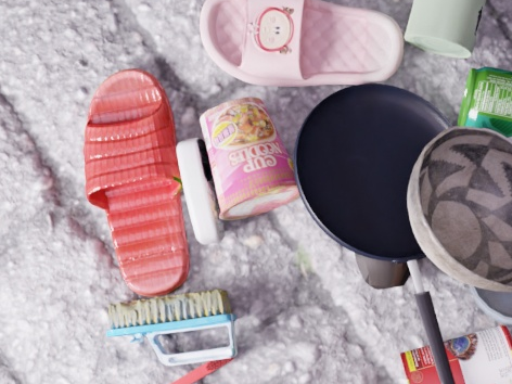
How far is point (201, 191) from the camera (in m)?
1.051
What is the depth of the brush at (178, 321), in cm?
106.5
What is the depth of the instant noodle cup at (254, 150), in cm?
105.5
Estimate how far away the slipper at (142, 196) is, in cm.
106.5
